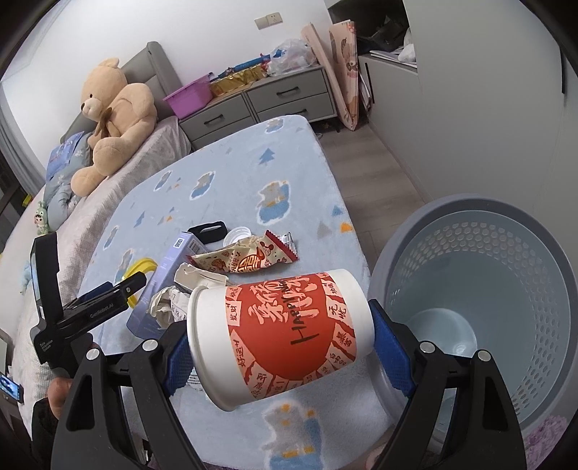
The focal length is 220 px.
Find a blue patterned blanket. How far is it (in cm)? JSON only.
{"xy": [231, 188], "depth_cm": 38.0}
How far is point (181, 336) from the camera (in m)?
0.078
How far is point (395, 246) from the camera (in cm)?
18.4
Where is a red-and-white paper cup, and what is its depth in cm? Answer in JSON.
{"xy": [278, 336], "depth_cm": 8.3}
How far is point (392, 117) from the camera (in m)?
0.814
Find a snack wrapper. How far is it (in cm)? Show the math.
Location: (245, 259)
Opposite edges: (238, 240), (246, 272)
Apparent span = √((246 - 238)² + (272 - 240)²) = 33 px
True span ≈ 3.8 cm
Distance = focal length × true span / apparent span = 220 × 3.8 / 33 = 25.3 cm
